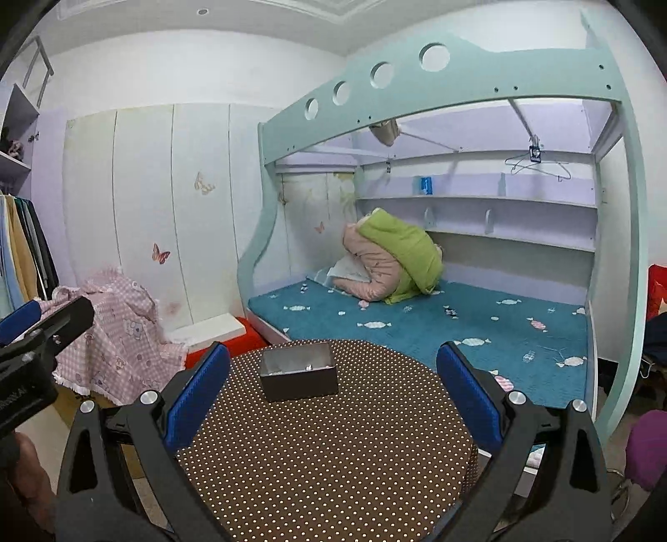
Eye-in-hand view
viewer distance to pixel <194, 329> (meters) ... 1.44
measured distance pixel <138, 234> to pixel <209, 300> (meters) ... 0.65
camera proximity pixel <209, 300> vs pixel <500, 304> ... pixel <500, 304>
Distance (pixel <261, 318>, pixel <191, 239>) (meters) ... 0.67
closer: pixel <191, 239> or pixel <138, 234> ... pixel <138, 234>
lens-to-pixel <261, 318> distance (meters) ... 1.54
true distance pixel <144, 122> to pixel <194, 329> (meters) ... 1.38
